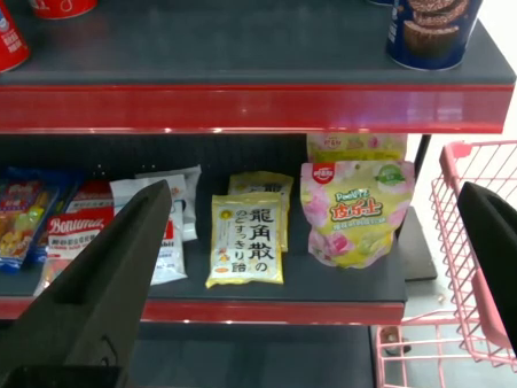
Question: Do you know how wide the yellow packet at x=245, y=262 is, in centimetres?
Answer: 12.2

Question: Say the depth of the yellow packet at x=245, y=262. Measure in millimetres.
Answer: 667

